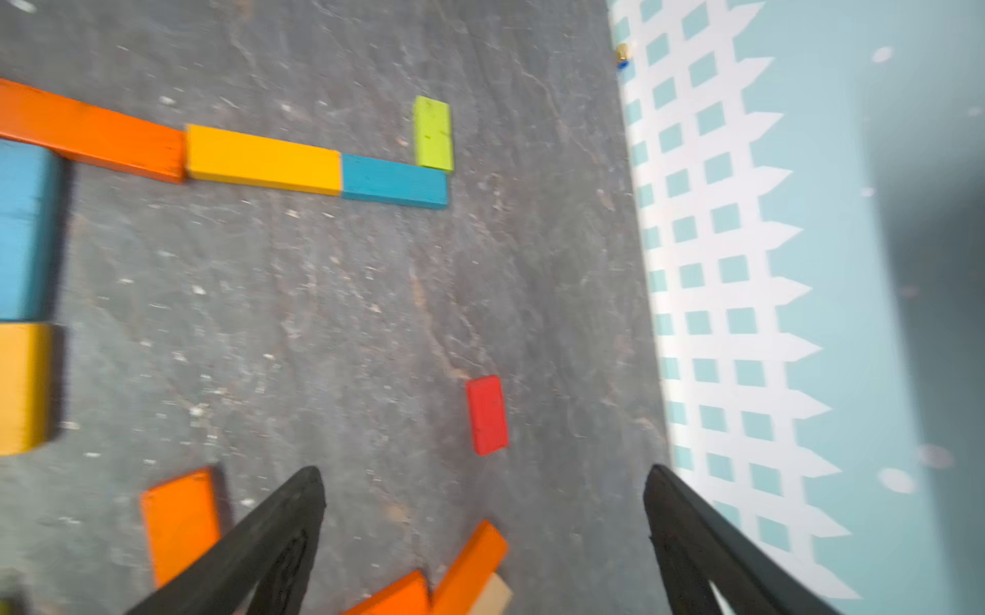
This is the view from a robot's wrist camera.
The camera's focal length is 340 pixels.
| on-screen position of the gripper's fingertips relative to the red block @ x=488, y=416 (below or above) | below |
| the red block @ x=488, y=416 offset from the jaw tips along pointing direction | 174 millimeters |
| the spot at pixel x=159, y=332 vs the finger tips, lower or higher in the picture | higher |
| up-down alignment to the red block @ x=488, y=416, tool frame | down: 143 millimeters |
